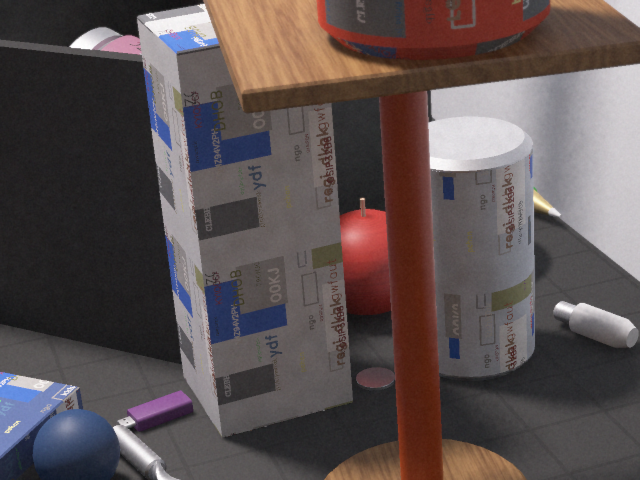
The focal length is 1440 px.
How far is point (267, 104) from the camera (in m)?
0.459
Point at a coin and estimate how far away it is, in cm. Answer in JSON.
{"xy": [375, 379], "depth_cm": 73.9}
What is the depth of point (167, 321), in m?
0.763
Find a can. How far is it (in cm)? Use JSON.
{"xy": [482, 246], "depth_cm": 69.8}
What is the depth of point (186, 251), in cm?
68.5
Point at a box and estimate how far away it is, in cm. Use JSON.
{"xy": [246, 234], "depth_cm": 66.4}
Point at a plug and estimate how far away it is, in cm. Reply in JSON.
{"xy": [157, 411], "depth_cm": 71.5}
